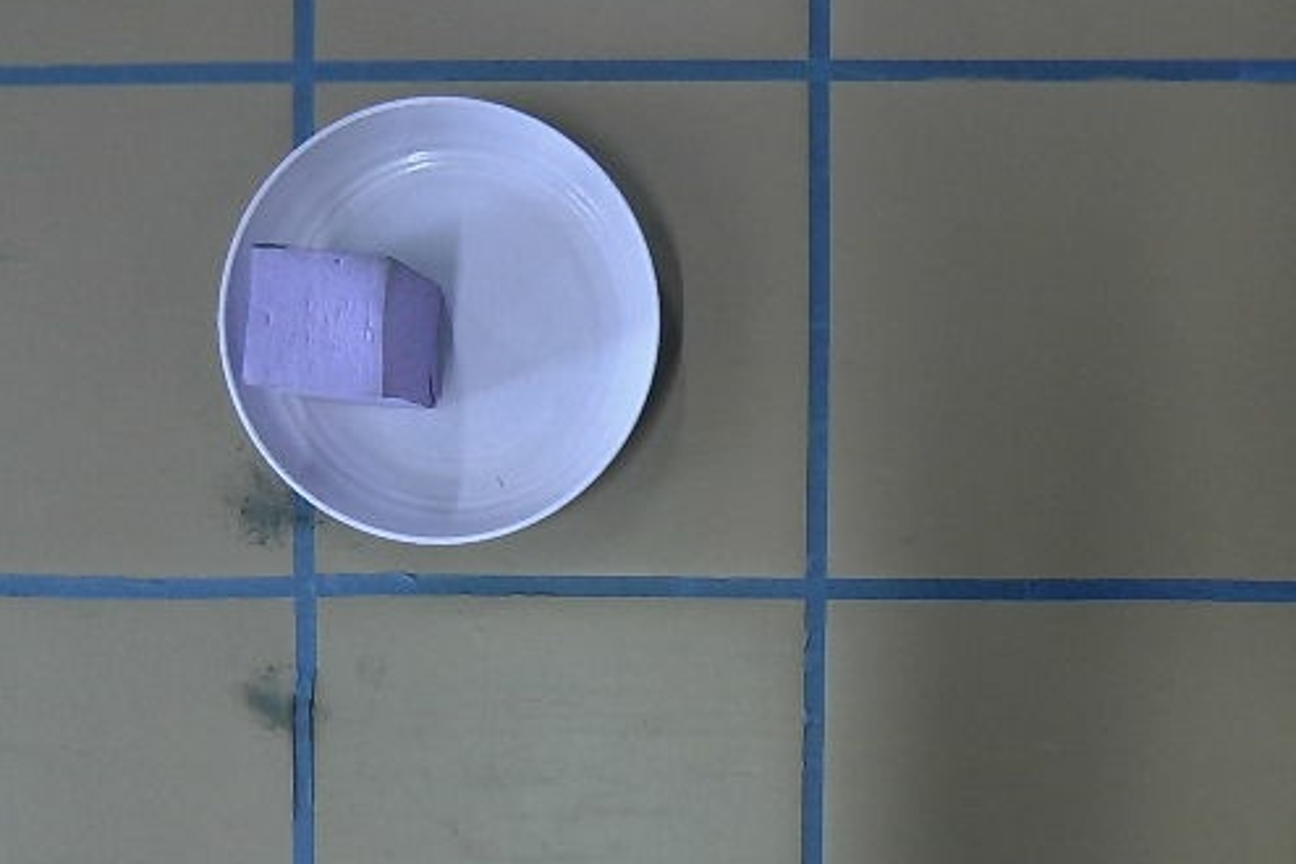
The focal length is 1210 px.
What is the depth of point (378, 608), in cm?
56.9
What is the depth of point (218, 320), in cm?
56.7
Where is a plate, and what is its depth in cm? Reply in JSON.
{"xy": [469, 192], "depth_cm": 55.9}
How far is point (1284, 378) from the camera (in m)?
0.55
